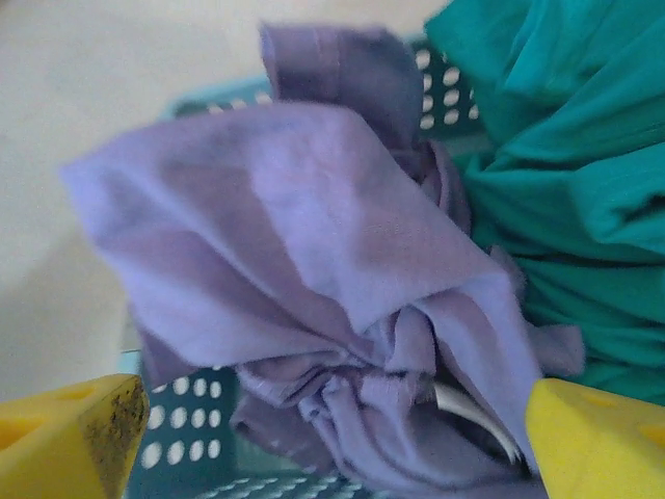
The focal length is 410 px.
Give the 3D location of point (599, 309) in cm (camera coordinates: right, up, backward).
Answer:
(9.4, -2.1, -14.2)

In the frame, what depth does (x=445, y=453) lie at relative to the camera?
0.429 ft

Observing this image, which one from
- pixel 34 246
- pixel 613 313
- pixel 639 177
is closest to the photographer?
pixel 639 177

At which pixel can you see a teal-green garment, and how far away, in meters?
[562, 156], 0.125 meters

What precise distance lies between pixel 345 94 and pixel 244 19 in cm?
29.5

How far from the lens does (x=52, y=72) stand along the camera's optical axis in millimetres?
425

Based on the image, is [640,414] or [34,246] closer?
[640,414]

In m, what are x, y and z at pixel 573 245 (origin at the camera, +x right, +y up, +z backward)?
(0.082, 0.001, -0.137)

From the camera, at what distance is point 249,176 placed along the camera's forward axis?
0.13 metres

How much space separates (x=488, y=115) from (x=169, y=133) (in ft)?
0.40

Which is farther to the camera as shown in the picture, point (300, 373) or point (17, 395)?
point (17, 395)

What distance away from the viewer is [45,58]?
0.44 metres

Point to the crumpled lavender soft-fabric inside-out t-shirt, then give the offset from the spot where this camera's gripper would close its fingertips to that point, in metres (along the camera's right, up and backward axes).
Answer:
(312, 239), offset (-0.007, 0.037, -0.032)

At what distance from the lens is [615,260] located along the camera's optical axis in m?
0.13

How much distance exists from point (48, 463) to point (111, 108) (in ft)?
1.27

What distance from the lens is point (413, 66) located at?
6.29 inches

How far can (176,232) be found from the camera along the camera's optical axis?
0.14 metres

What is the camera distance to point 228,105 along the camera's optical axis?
0.23m

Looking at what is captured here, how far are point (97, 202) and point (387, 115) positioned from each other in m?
0.11
